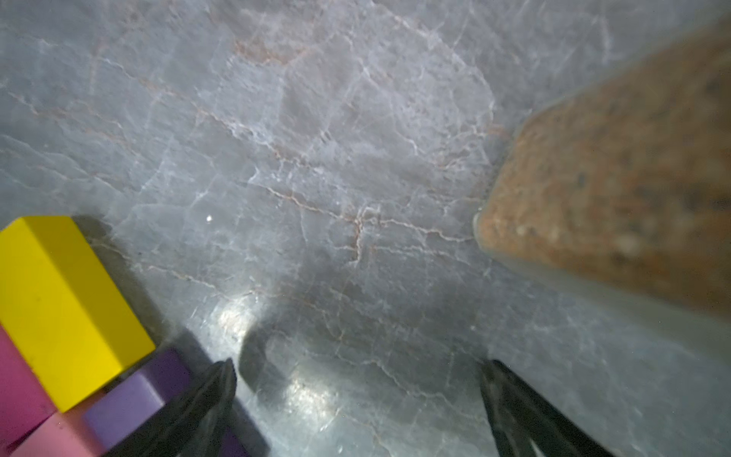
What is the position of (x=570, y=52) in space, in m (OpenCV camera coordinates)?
(0.074, -0.056, 0.088)

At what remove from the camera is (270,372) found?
101mm

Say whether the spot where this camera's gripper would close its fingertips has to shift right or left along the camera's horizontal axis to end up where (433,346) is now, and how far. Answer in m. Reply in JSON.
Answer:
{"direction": "right", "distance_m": 0.028}

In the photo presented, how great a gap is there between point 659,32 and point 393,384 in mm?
148

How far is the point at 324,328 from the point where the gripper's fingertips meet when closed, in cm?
2.0

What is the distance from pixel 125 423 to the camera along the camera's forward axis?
0.090 metres

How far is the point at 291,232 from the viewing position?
0.319ft

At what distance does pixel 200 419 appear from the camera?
0.076 m

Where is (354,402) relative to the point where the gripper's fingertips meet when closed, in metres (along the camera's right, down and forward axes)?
(-0.002, 0.013, 0.005)

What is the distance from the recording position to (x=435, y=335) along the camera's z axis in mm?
97

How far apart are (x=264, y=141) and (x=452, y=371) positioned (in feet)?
0.355

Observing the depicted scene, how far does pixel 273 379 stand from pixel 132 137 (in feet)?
0.339

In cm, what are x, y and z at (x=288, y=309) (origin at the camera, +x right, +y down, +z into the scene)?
(-2.7, 2.9, 9.9)

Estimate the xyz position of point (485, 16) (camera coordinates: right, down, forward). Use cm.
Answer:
(4.4, -6.9, 8.9)

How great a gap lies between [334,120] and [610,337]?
126 millimetres

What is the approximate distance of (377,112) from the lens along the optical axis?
0.305 feet

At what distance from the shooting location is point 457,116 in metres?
0.092

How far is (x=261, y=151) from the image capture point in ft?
0.315

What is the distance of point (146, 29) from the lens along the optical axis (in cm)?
9.5

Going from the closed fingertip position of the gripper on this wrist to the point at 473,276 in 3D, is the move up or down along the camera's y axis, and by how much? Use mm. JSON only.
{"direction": "up", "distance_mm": 34}

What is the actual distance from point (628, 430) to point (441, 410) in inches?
2.73

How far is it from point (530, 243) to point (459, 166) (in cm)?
4.0
